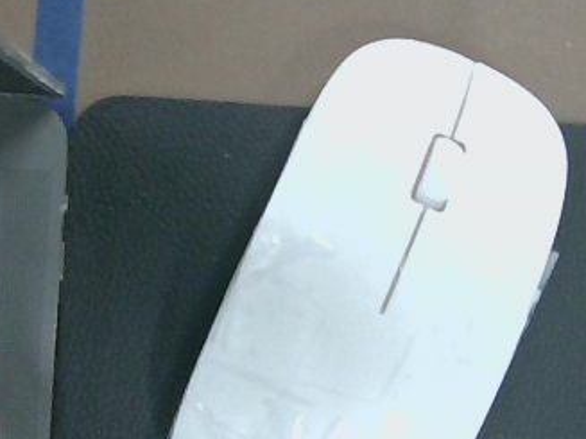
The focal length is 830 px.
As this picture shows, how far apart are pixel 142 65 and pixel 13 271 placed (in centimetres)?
5.2

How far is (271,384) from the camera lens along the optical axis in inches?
6.94

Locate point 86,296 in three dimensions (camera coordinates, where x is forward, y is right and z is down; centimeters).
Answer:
(18.3, -4.5, 1.7)

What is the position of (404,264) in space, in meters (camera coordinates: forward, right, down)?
(0.176, 0.023, 0.009)

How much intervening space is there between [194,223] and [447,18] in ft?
0.238

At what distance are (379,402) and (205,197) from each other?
57 mm

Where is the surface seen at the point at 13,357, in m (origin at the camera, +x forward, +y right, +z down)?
(0.179, -0.059, 0.029)

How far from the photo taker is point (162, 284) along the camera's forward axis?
18.4 cm

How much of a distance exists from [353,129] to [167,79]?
0.139 ft

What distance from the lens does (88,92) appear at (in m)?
0.180

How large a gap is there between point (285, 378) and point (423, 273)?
36 mm

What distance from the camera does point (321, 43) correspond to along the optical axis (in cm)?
18.2

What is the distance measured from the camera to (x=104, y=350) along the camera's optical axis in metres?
0.184

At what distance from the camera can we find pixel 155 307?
0.184 metres

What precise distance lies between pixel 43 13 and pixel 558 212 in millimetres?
119

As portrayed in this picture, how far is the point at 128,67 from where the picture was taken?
18.0 centimetres

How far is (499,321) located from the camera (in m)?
0.178

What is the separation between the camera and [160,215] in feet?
0.599
